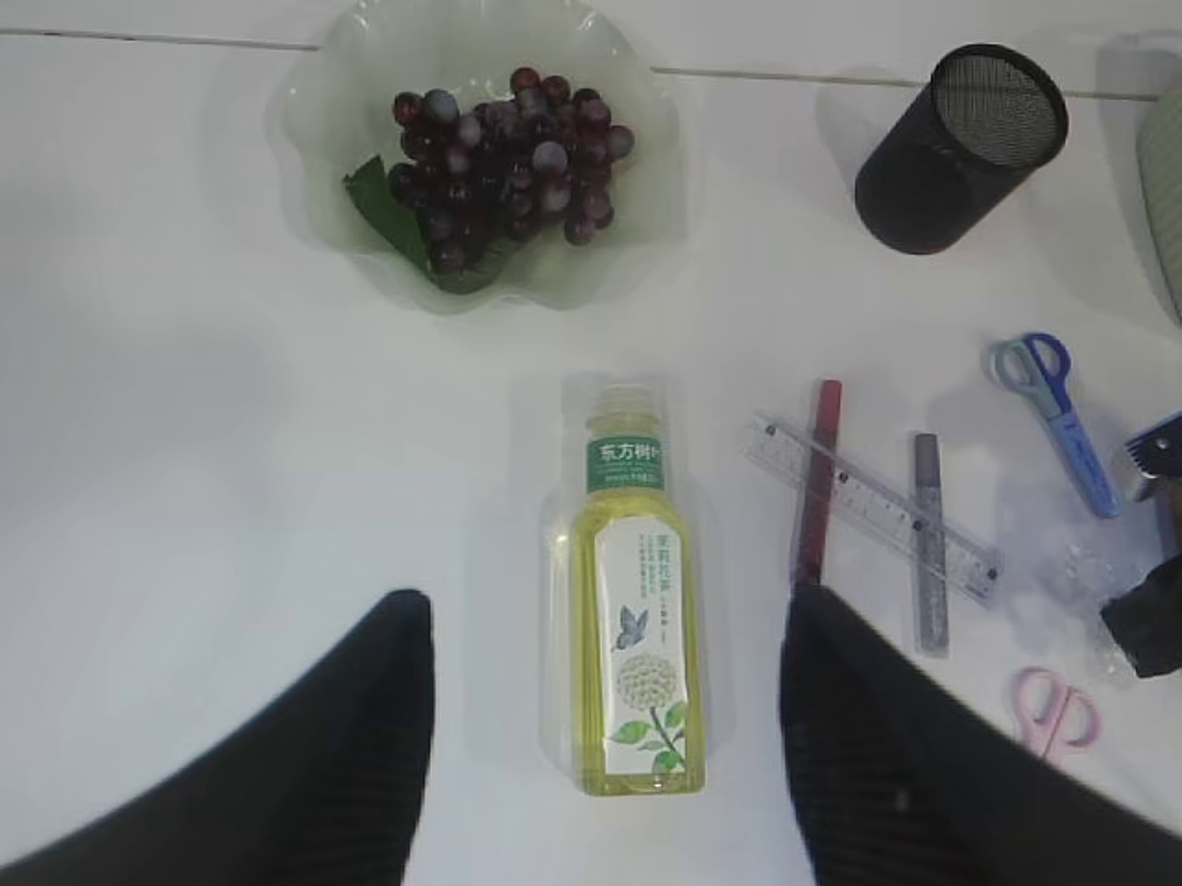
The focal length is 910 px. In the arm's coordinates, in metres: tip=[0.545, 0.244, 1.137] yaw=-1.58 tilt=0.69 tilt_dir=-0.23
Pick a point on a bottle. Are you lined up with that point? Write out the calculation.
Bottle: at (638, 700)
Going straight down, the gripper lands at: (471, 683)
Offset right in the image ≈ 0.074 m
Offset up in the image ≈ -0.007 m
Image right, in the arm's axes = (cos(yaw), sin(yaw)) = (cos(-1.58), sin(-1.58)) = (-0.009, -1.000)
Image up, in the arm's axes = (-sin(yaw), cos(yaw)) = (1.000, -0.009)
Move = offset right · image right + offset up · image up = 0.074 · (-0.009, -1.000) + (-0.007) · (1.000, -0.009) = (-0.008, -0.074) m
Goal = tip + move = (0.545, 0.244) + (-0.008, -0.074) = (0.537, 0.170) m
Distance to move = √((-0.008)² + (-0.074)²) = 0.074 m
Lined up (within 0.02 m)? 0.074 ≥ 0.02, so no
